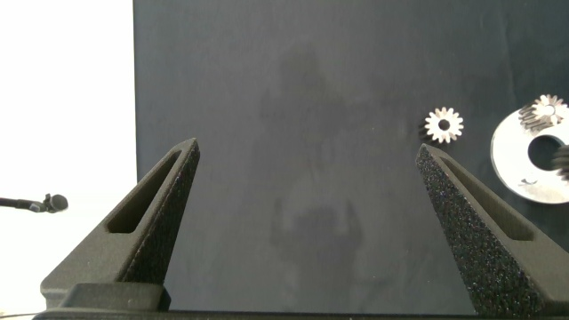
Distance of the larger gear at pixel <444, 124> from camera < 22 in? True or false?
True
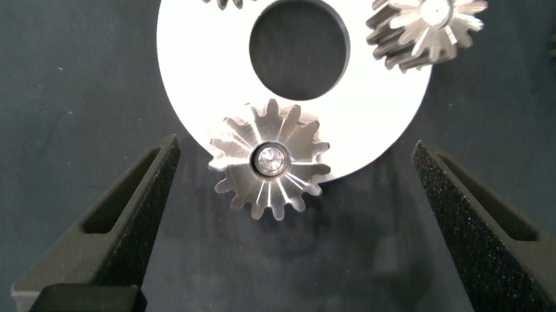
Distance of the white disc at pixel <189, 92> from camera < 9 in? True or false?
True
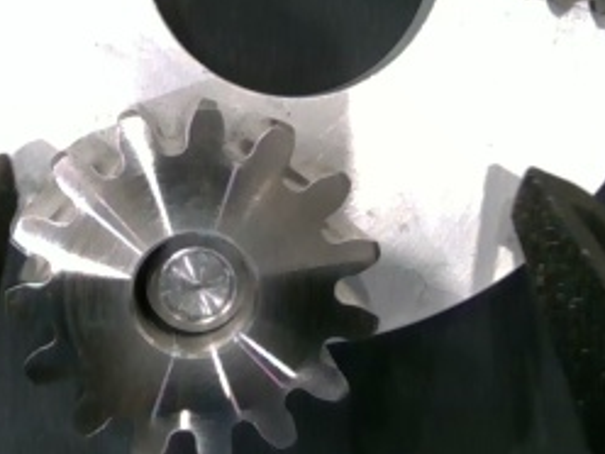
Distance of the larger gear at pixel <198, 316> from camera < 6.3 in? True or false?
True
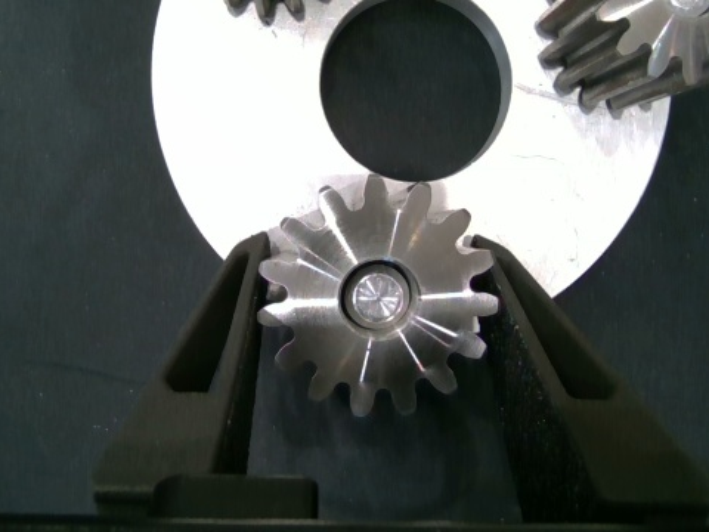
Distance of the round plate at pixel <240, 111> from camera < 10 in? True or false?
True
